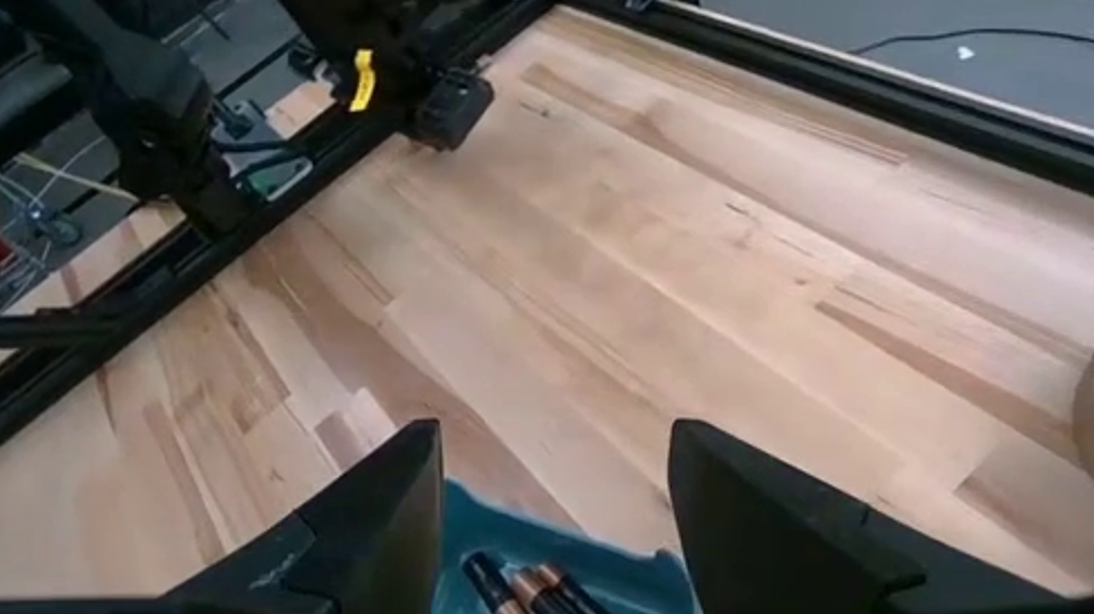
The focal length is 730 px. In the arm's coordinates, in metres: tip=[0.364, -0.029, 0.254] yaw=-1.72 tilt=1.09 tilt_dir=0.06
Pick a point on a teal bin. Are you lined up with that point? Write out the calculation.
Teal bin: at (641, 583)
Where the gripper would land, going straight down: below the image
Gap right in the image: about -0.040 m
Gap up in the image: about 0.066 m
Image right, in the arm's axes = (cos(yaw), sin(yaw)) = (cos(-1.72), sin(-1.72)) = (-0.149, -0.989)
Image up, in the arm's axes = (-sin(yaw), cos(yaw)) = (0.989, -0.149)
Move = gap right * image right + gap up * image up = -0.040 * (-0.149, -0.989) + 0.066 * (0.989, -0.149) = (0.071, 0.030) m
Goal = tip + move = (0.364, -0.029) + (0.071, 0.030) = (0.435, 0.001) m
Length of the move = sqrt(0.071^2 + 0.030^2) = 0.077 m
Lined up (within 0.02 m)? 0.077 >= 0.02, so no
